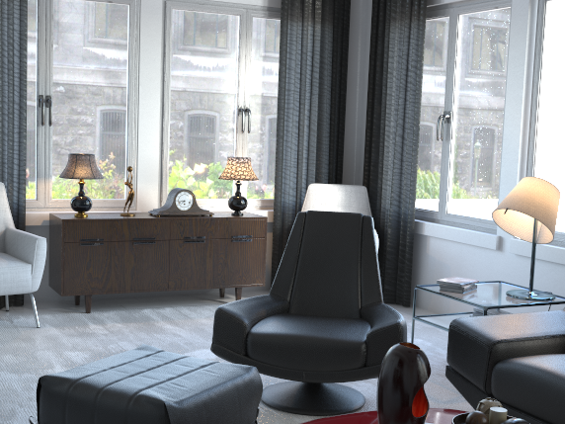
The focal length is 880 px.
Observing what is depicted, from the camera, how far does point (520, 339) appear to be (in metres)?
3.56

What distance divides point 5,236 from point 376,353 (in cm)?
284

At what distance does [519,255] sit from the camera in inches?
206

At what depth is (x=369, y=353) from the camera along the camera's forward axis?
358 cm

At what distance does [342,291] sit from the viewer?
163 inches

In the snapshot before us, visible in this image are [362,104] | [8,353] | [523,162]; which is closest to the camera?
[8,353]

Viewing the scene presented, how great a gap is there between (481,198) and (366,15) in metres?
1.90

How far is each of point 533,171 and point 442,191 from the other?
0.89 meters

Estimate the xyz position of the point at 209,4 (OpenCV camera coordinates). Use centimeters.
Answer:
(-51, -146, 618)

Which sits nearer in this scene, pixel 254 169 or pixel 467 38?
pixel 467 38

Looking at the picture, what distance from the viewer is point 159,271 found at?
18.7ft

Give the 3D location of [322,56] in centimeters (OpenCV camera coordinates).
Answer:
(29, -114, 646)

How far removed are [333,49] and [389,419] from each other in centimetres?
441

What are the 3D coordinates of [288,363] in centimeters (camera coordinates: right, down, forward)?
(3, 63, 364)

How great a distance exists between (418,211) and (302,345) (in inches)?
110

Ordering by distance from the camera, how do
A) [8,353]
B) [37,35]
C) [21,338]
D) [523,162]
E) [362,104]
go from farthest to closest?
[362,104]
[37,35]
[523,162]
[21,338]
[8,353]

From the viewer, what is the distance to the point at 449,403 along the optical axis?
13.0 ft

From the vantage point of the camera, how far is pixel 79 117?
5.87m

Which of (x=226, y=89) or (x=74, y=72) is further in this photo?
(x=226, y=89)

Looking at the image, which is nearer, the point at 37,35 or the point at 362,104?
the point at 37,35

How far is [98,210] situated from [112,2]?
139 centimetres

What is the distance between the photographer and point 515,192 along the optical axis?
14.2 ft

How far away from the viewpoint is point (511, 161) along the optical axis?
209 inches
